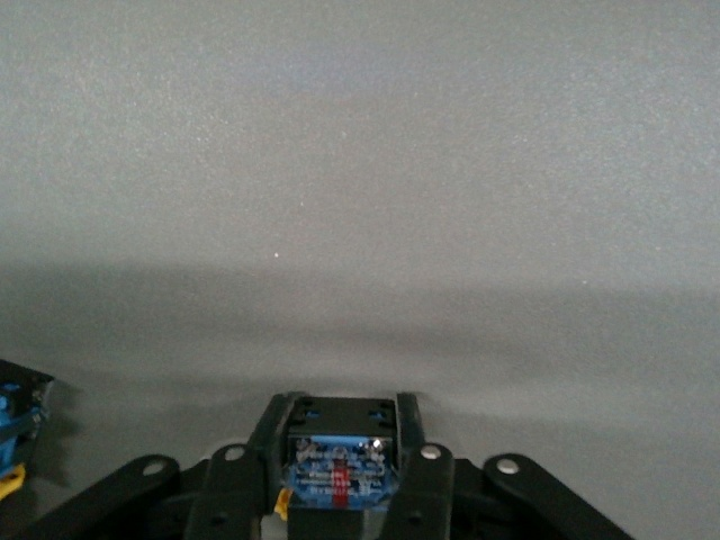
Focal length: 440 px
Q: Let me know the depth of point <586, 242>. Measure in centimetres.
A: 15.1
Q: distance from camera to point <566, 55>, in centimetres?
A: 14.4
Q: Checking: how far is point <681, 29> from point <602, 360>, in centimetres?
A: 11.4
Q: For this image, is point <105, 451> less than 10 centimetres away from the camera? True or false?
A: false
